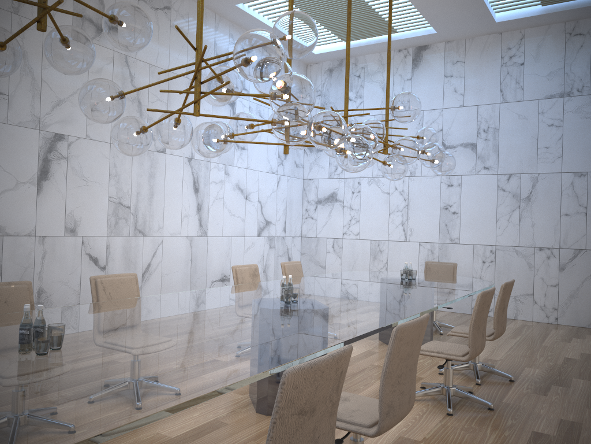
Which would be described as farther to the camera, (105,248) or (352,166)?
(105,248)

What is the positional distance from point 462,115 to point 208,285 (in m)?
5.48

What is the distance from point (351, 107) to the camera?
10553mm

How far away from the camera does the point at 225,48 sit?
8851mm

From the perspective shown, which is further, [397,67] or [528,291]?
[397,67]

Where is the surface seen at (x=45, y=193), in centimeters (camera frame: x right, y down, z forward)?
(-299, -34, 612)

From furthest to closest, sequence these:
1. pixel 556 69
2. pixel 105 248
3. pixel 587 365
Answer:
pixel 556 69, pixel 105 248, pixel 587 365

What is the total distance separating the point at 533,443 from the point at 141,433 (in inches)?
107

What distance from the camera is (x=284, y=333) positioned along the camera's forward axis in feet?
9.75

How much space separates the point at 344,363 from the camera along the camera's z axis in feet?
6.55

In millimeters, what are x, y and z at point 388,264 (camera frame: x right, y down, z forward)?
(1815, 831, 10030)

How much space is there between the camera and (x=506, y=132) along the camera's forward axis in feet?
29.3

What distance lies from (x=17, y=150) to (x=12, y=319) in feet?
11.0

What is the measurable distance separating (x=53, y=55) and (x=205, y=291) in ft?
8.21

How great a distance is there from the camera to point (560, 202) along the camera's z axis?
333 inches

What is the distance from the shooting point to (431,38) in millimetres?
9395

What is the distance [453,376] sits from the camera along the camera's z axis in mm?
5178

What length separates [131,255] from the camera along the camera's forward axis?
7.23 meters

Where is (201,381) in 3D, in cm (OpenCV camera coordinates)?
(-37, 63, 202)

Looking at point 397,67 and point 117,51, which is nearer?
point 117,51

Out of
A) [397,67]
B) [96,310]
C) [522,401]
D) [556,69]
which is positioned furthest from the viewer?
[397,67]

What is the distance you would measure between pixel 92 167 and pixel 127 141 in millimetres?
3509

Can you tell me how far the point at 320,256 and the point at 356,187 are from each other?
165cm
